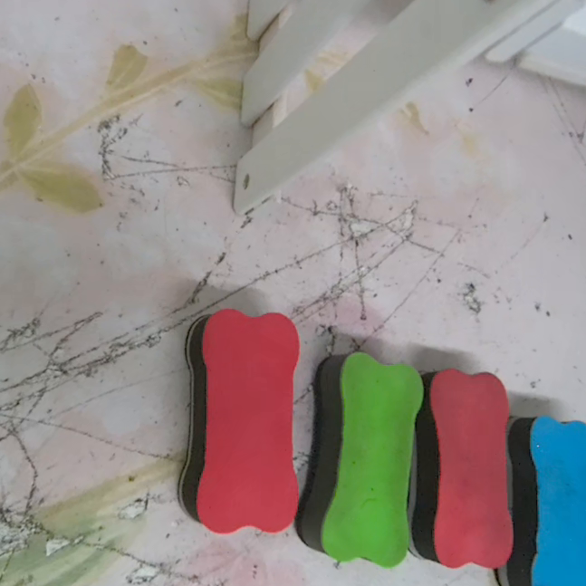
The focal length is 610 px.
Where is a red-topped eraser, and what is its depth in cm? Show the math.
Position in the image: (241, 480)
Endpoints: (192, 421), (293, 422)
Apparent span = √((293 - 192)² + (422 - 421)²) = 101 px
Physical span ≈ 3.6 cm
Depth = focal length · physical span / apparent span = 610 · 3.6 / 101 = 21.7 cm
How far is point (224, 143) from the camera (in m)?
0.249
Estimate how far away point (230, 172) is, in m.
0.248
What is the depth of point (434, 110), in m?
0.288
